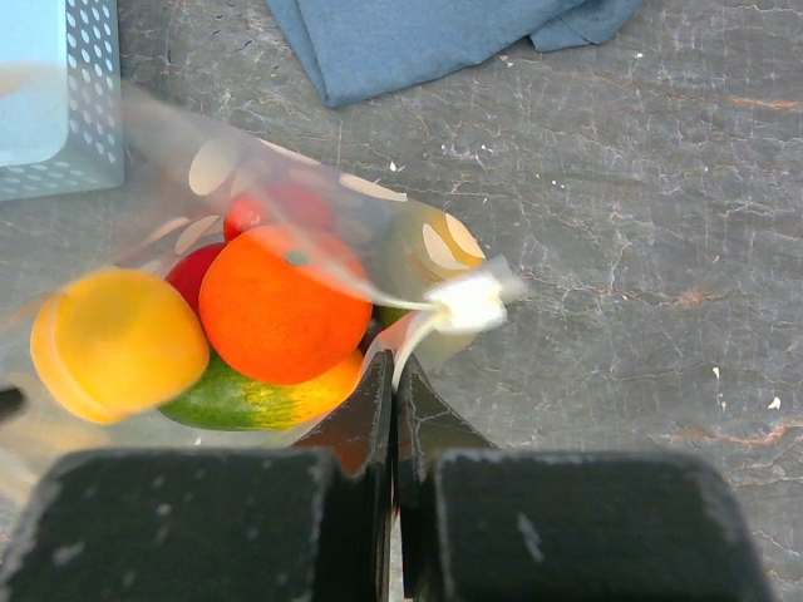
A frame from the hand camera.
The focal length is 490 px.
Query: Answer false or true: in the wrist camera view, the gripper is to the left of the red fruit located at (185, 276).
Result: false
Query: When packing items in order from the camera's right side to its left side, would the gripper be packed before the yellow fruit located at (118, 341)?
Result: yes
